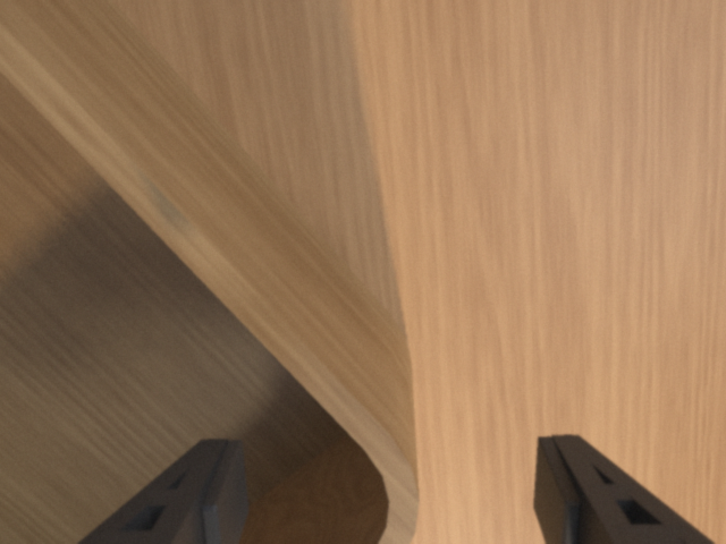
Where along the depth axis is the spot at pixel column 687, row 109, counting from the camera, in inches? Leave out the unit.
7
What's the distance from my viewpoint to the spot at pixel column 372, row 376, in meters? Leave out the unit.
0.14
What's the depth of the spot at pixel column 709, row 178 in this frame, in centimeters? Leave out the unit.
17
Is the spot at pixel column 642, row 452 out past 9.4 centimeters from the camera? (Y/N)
Y
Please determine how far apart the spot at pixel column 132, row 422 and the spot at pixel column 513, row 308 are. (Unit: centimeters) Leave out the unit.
12
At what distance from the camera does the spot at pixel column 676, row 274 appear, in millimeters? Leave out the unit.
183
